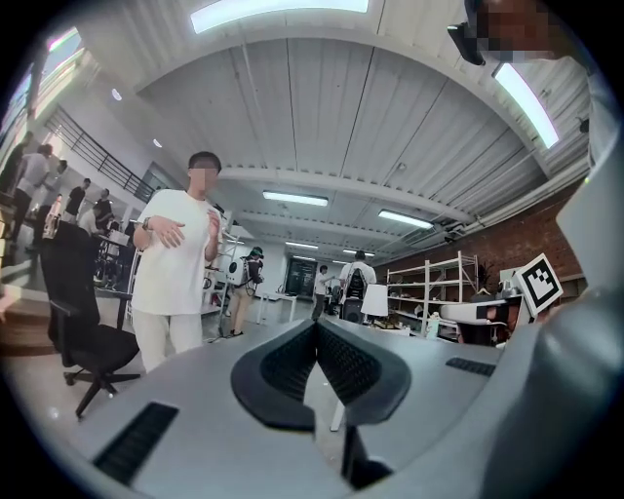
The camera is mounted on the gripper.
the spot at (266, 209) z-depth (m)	3.87
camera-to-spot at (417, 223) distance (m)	2.53
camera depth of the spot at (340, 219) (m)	3.90
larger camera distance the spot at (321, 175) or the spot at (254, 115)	spot at (321, 175)
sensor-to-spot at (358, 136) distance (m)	1.54
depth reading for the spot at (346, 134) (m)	1.55
